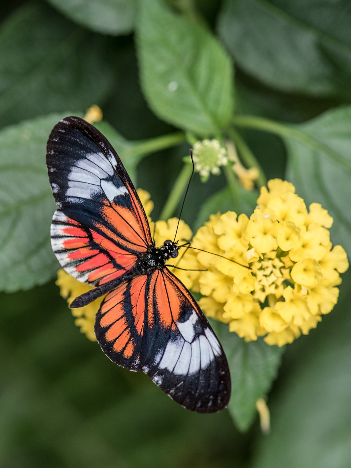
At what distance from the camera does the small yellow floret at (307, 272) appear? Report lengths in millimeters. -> Approximately 153mm.
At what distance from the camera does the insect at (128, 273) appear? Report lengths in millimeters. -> Approximately 160mm.
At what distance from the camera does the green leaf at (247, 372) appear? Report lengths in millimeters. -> Approximately 160mm.
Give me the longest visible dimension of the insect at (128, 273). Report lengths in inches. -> Maybe 2.7in.
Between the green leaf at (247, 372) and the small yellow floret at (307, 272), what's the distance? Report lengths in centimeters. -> They're about 2.7cm apart.
